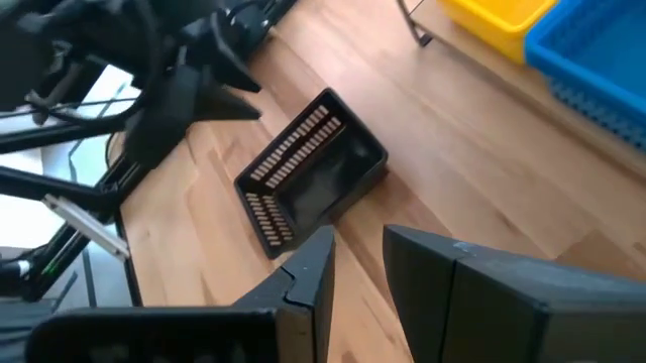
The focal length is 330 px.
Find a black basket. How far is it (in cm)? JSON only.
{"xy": [317, 169], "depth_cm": 38.1}
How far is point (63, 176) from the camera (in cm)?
54.8
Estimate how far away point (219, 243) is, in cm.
43.6
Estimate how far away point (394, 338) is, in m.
0.29
